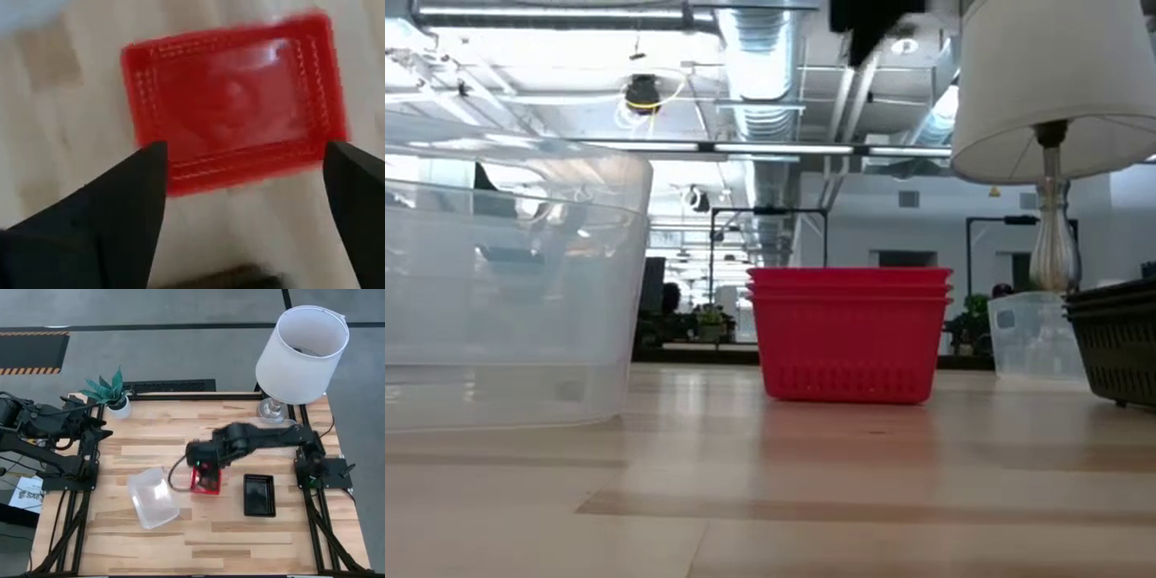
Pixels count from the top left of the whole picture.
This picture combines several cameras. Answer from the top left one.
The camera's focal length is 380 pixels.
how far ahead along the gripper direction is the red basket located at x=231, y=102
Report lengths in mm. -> Estimated 221 millimetres.
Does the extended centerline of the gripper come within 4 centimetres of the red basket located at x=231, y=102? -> nope
